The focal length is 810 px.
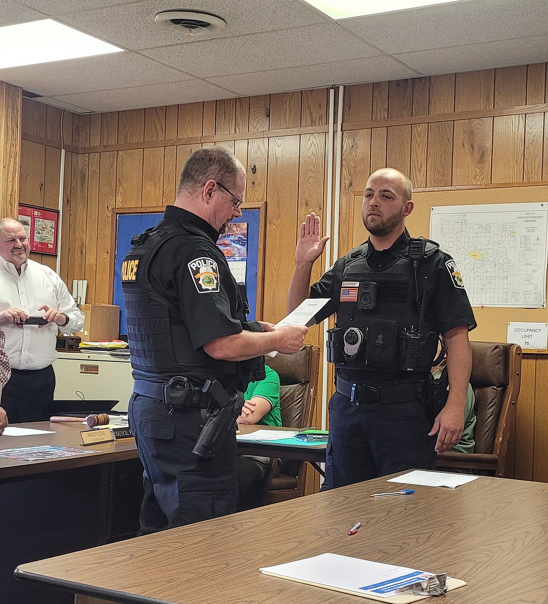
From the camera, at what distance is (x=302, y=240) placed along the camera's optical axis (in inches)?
129

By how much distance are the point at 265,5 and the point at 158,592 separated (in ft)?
11.0

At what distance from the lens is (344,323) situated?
3.14m

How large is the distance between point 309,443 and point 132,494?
2.44 feet

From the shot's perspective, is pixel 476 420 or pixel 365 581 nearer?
pixel 365 581

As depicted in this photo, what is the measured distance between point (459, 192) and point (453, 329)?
2175 millimetres

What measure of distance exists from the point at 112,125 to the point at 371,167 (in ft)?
7.29

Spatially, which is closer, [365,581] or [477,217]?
[365,581]

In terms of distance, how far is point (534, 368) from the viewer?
476 cm

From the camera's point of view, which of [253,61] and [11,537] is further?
[253,61]

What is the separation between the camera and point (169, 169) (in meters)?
6.08

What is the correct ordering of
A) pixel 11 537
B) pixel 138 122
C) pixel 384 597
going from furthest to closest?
1. pixel 138 122
2. pixel 11 537
3. pixel 384 597

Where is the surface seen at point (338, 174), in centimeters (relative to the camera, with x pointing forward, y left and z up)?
(542, -43, 85)

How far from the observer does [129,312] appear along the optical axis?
2.45 m

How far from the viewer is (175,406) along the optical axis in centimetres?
229

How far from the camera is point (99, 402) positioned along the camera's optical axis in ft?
13.5

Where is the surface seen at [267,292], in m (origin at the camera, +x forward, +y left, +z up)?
(5.67, 0.04, 0.07)

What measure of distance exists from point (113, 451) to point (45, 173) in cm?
394

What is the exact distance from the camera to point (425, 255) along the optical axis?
3.05 metres

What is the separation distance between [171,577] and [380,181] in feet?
6.95

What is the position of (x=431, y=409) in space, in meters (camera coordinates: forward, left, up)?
(2.98, -0.58, -0.40)

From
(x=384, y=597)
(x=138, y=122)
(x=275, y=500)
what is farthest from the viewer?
(x=138, y=122)

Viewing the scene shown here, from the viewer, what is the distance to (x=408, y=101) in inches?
205
